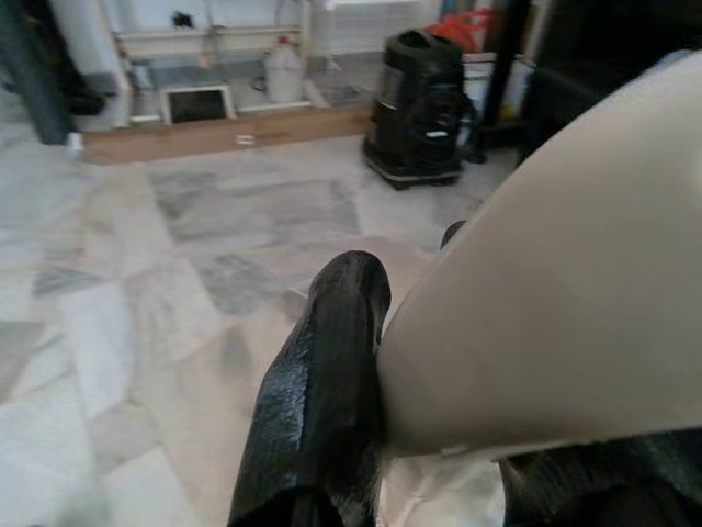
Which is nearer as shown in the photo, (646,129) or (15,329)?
(646,129)

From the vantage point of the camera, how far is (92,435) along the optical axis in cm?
80.1

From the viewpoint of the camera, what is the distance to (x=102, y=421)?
32.19 inches

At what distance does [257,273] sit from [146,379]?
0.347 meters

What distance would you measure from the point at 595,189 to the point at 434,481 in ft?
0.174

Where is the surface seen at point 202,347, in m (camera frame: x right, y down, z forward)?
(-0.313, 0.189, 0.932)

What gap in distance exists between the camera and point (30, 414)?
0.821 meters

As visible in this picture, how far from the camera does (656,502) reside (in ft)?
0.240

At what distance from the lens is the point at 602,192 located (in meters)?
0.061

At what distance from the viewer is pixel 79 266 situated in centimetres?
109.0

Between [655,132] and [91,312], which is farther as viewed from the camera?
[91,312]

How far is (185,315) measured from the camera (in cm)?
99.0

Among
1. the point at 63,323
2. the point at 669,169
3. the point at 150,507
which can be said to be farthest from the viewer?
the point at 63,323

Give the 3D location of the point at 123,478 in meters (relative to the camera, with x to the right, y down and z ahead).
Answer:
(-0.389, 0.376, 0.755)

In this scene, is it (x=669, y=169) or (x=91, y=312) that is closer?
(x=669, y=169)

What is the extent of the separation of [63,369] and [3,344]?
154 millimetres

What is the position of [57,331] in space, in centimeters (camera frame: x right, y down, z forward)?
(-62.9, 15.7, 94.6)

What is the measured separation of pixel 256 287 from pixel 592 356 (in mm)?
1035

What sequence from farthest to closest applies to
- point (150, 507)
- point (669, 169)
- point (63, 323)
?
point (63, 323)
point (150, 507)
point (669, 169)

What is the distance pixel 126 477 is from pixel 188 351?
248mm

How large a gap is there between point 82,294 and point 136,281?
117 mm

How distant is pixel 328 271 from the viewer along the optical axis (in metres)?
0.086

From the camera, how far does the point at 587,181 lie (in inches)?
2.45
